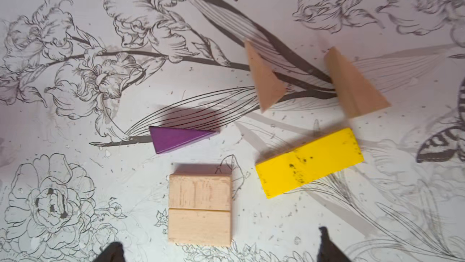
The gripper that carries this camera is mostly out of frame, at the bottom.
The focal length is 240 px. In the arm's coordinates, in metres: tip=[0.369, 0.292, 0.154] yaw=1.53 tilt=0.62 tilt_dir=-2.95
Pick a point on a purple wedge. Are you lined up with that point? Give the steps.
Purple wedge: pixel (175, 138)
Spot straight below the gripper: (245, 194)
Error right in the image ≈ -0.060 m
Error up in the image ≈ 0.049 m
Image right, in the arm's axes = (cos(yaw), sin(yaw)) = (cos(1.53), sin(1.53)) = (0.041, 0.999)
Image up, in the arm's axes = (-sin(yaw), cos(yaw)) = (-0.999, 0.041)
Move = error right × image right + error up × image up = -0.060 × (0.041, 0.999) + 0.049 × (-0.999, 0.041) = (-0.051, -0.058) m
New position = tip + move = (0.369, 0.292) + (-0.051, -0.058) = (0.318, 0.234) m
Length of the move = √((-0.051)² + (-0.058)²) = 0.077 m
Lined up (within 0.02 m)? 0.077 ≥ 0.02, so no
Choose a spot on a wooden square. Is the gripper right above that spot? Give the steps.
Wooden square: pixel (200, 209)
Spot straight below the gripper: (245, 194)
Error right in the image ≈ -0.041 m
Error up in the image ≈ -0.012 m
Image right, in the arm's axes = (cos(yaw), sin(yaw)) = (cos(1.53), sin(1.53)) = (0.041, 0.999)
Image up, in the arm's axes = (-sin(yaw), cos(yaw)) = (-0.999, 0.041)
Move = error right × image right + error up × image up = -0.041 × (0.041, 0.999) + (-0.012) × (-0.999, 0.041) = (0.010, -0.041) m
New position = tip + move = (0.369, 0.292) + (0.010, -0.041) = (0.379, 0.251) m
Length of the move = √(0.010² + (-0.041)²) = 0.042 m
Lined up (within 0.02 m)? 0.042 ≥ 0.02, so no
